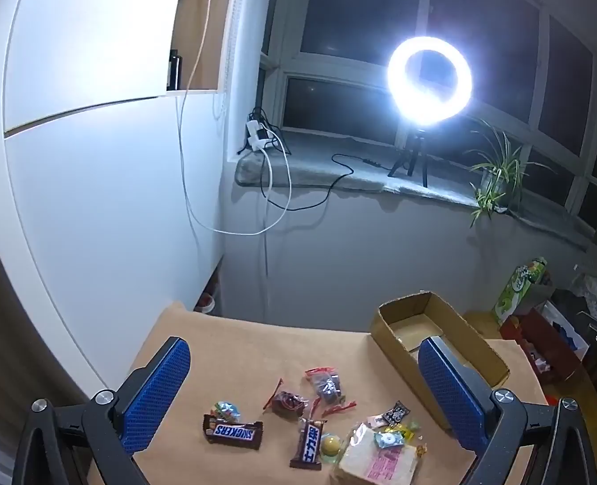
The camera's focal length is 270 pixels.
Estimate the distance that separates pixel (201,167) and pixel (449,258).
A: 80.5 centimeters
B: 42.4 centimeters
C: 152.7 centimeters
A
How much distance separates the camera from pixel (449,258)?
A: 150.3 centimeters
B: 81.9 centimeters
B
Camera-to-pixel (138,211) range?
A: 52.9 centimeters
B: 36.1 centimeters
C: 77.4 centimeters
B
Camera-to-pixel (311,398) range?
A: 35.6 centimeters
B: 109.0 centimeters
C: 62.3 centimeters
A
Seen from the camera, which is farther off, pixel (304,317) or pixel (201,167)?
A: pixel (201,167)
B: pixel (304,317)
B
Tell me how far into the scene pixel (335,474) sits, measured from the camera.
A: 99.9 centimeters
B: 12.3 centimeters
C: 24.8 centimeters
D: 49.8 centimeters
C
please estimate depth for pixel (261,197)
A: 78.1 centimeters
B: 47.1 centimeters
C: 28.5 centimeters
A
